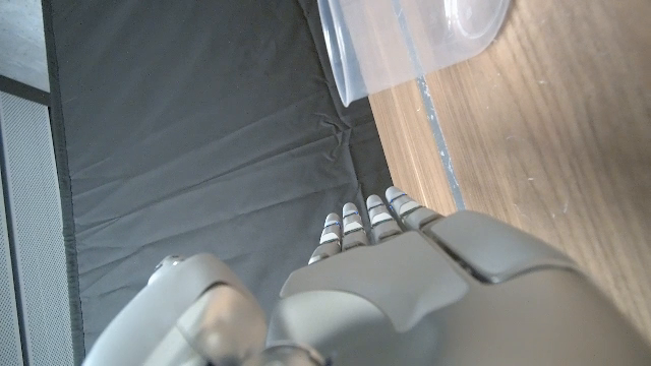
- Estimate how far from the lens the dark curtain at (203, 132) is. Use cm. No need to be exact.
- 58 cm
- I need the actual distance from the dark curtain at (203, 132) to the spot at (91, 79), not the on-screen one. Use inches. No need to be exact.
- 16 in
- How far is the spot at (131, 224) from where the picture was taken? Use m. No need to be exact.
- 0.58 m
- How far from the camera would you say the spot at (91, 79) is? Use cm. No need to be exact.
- 66 cm
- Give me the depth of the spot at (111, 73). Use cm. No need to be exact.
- 65 cm
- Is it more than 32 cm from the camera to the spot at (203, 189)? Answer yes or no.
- Yes
